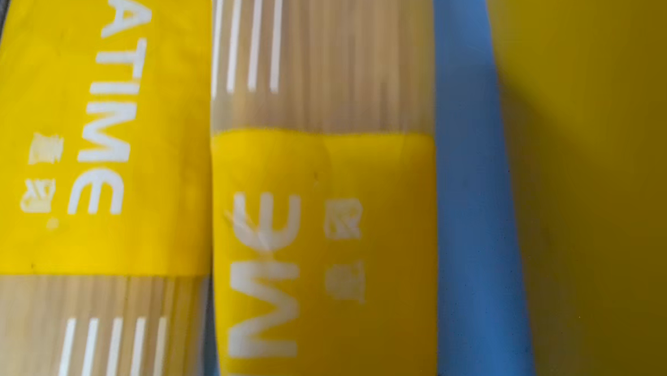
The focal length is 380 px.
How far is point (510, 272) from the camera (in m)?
0.13
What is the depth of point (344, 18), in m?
0.11
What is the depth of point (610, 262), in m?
0.09
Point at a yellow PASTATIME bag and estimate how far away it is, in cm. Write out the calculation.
Location: (325, 204)
Opposite edges: (217, 327), (435, 326)
Span in the image = √((435 − 217)² + (327 − 326)²) = 218 px
Real span ≈ 4.9 cm
Distance from the camera = focal length × real span / span in the image = 380 × 4.9 / 218 = 8.5 cm
